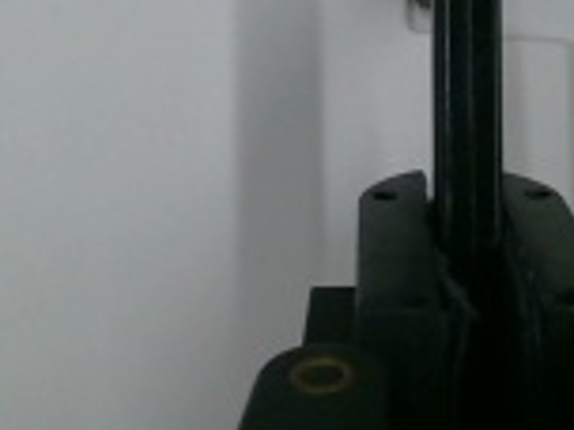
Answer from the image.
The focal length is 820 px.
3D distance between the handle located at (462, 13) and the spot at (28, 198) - 0.12 m
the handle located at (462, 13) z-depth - 0.09 m
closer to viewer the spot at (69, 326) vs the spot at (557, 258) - the spot at (557, 258)
